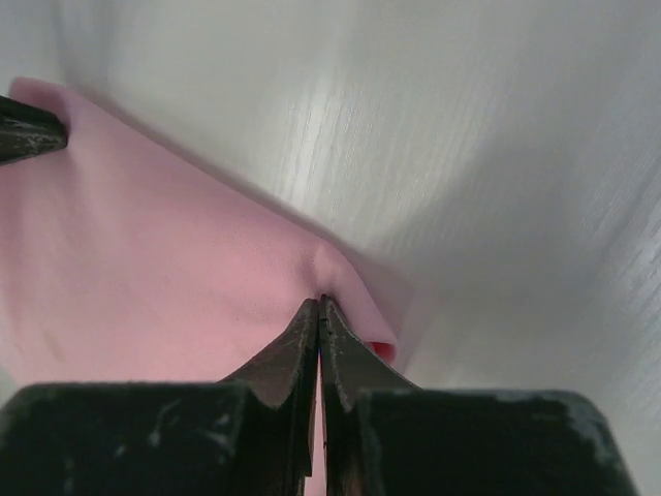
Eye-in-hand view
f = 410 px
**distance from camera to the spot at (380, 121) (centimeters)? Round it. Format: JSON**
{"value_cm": 12}

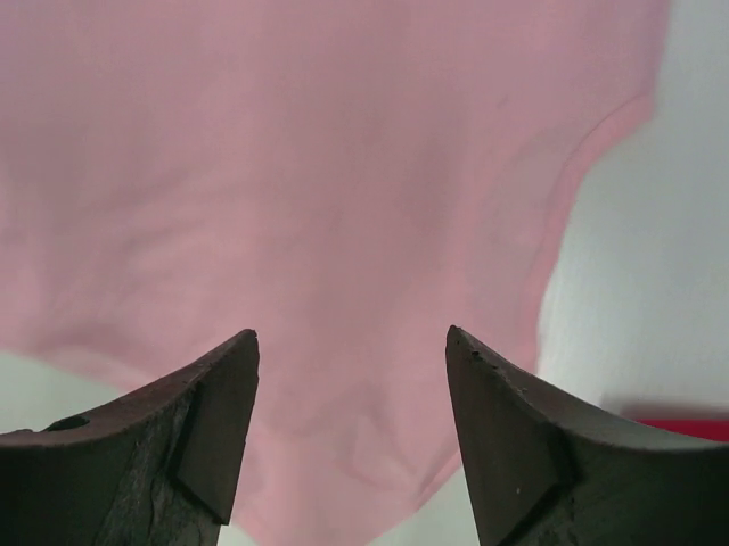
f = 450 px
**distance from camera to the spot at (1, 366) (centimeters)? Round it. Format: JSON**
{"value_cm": 39}

